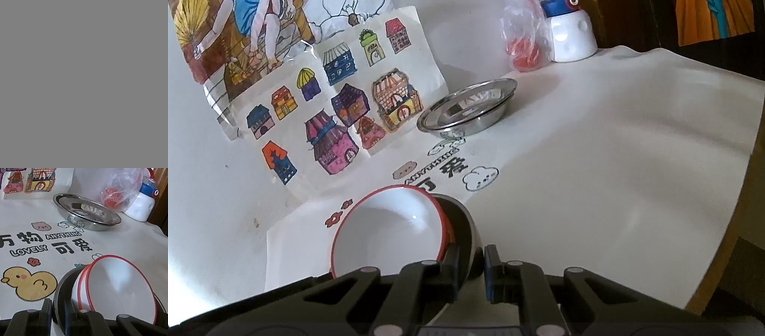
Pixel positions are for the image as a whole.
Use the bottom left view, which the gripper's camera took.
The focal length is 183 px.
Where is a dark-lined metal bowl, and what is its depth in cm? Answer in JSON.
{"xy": [61, 294], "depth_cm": 15.5}
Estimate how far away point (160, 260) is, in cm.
40.6
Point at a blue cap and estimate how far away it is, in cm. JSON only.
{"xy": [148, 190], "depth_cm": 52.7}
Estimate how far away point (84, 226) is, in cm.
39.8
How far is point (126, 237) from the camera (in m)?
0.44
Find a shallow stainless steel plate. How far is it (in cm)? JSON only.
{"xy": [87, 211], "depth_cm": 46.2}
